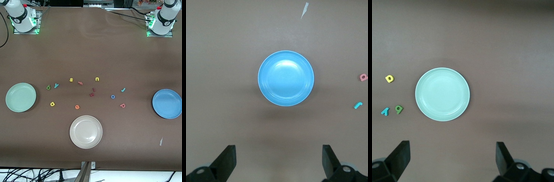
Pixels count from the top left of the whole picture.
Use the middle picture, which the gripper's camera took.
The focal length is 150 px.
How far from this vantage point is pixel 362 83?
20.62 inches

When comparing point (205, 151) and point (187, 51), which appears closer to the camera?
point (187, 51)

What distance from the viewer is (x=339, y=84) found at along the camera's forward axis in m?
0.532

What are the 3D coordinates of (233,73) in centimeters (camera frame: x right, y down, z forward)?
(-15.9, -6.4, 55.6)

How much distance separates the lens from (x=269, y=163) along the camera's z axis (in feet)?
2.031

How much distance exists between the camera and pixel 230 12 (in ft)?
1.692

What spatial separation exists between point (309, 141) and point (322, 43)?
1.246 feet

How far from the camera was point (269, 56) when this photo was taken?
510mm

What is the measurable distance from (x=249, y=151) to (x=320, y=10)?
60.0cm

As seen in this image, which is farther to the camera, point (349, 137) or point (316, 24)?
point (349, 137)

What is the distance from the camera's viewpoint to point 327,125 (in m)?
0.566

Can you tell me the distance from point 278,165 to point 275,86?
0.341 metres

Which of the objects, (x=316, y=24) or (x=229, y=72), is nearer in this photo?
(x=316, y=24)

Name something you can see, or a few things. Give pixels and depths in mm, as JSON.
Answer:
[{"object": "blue plate", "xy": [285, 78], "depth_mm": 538}]

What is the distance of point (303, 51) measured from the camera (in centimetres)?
52.0

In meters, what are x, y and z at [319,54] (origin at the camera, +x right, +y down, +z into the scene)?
(0.153, -0.130, 0.517)

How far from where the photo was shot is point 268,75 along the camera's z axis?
539 mm

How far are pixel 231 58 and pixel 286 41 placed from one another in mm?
207
